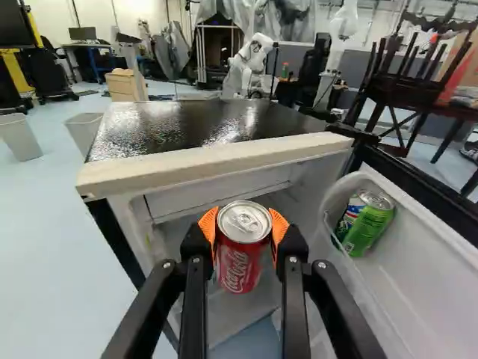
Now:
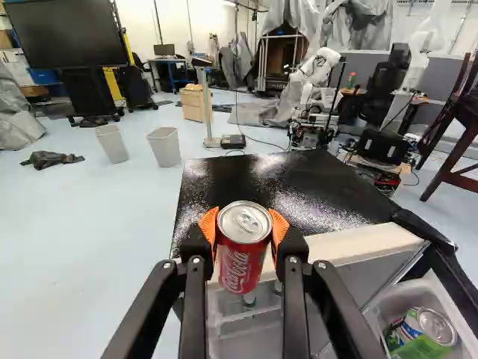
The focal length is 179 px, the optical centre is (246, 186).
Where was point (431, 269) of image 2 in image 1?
[363, 162]
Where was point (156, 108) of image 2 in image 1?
[76, 98]
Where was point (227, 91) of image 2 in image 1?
[165, 83]
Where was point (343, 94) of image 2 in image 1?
[279, 81]
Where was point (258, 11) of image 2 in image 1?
[191, 1]
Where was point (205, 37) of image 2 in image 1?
[134, 23]
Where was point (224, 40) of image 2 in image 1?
[156, 28]
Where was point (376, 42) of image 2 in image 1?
[303, 36]
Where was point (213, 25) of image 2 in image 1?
[141, 12]
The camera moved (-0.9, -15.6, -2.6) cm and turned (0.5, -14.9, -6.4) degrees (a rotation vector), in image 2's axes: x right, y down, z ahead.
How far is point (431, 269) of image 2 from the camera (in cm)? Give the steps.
In image 1: (363, 162)
Lens distortion: too large to triangulate
Estimated depth ≈ 29.9 cm
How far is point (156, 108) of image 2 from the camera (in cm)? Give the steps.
In image 1: (76, 98)
Lens distortion: too large to triangulate
Estimated depth ≈ 431.3 cm
